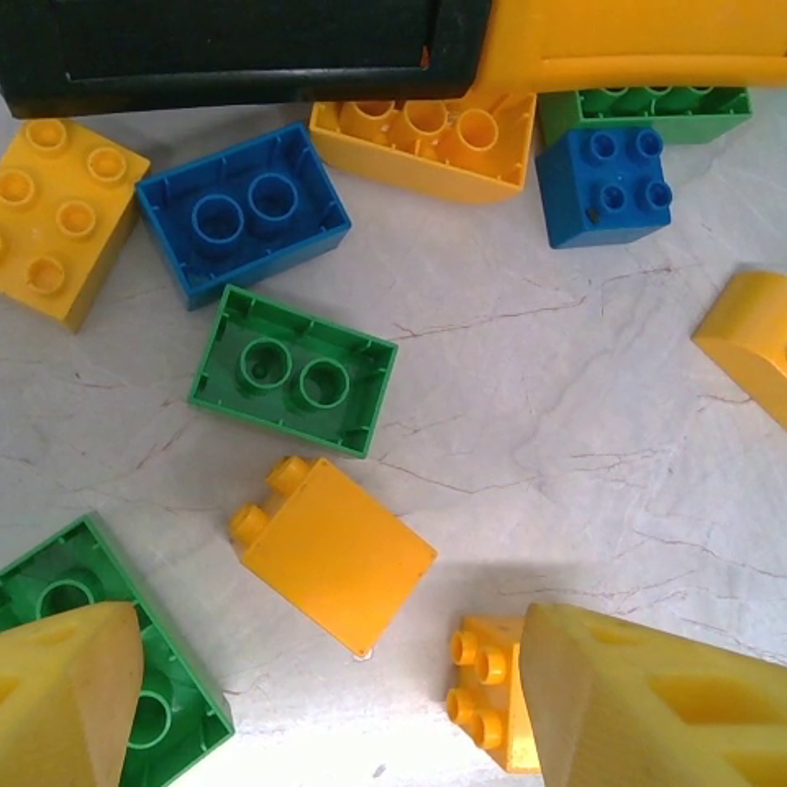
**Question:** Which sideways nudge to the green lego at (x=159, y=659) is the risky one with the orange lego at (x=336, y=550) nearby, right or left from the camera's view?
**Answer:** right

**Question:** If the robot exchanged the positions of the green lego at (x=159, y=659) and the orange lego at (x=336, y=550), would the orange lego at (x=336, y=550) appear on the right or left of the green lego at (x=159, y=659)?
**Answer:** left

